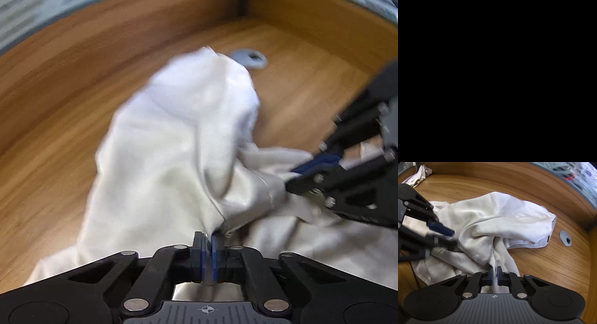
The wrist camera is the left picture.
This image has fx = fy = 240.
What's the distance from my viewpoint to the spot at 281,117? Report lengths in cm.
31.0 centimetres
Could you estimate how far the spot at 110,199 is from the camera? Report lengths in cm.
20.0 centimetres
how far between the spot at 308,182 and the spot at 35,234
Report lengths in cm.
29.8 centimetres
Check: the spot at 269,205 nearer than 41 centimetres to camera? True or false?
True
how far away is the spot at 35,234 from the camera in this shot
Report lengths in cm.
22.2 centimetres
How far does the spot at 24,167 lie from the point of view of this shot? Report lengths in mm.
284 millimetres
